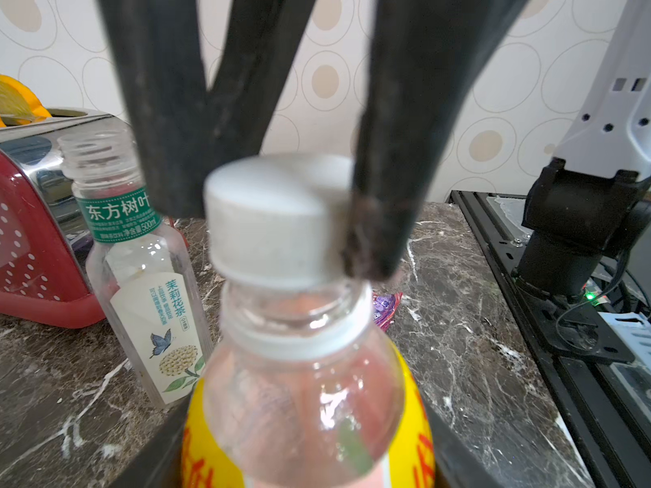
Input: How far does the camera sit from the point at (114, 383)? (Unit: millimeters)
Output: approx. 239 mm
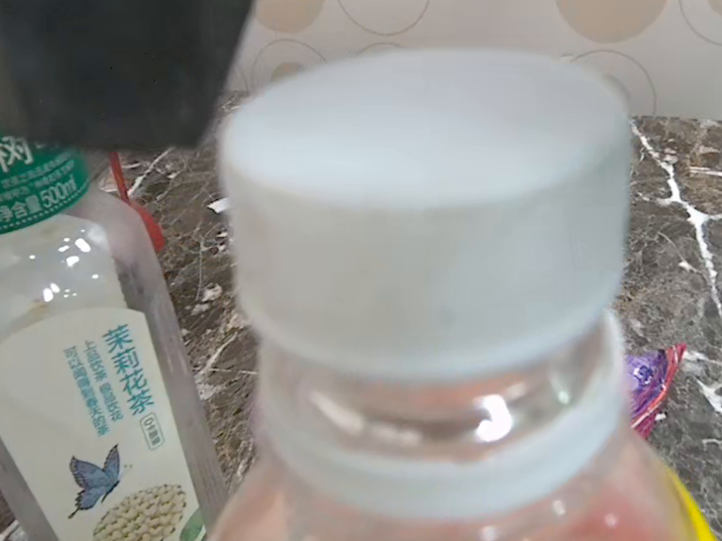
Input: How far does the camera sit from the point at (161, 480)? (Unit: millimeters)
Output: approx. 228 mm
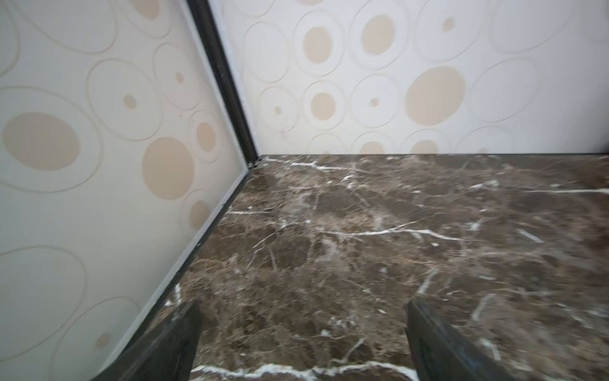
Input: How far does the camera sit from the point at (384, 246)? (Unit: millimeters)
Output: approx. 307 mm
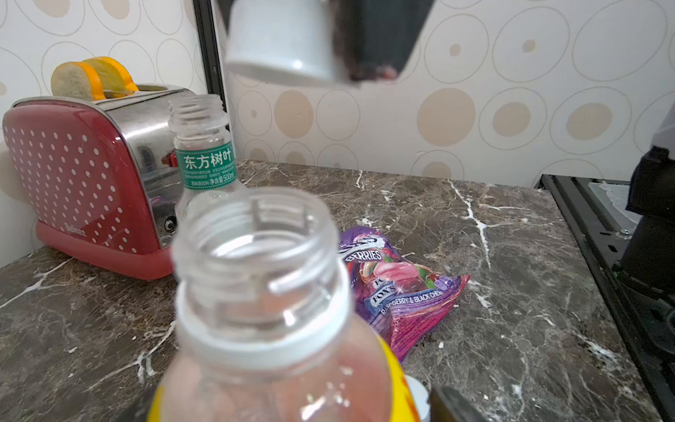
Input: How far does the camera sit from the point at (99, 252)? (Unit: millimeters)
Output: approx. 350 mm
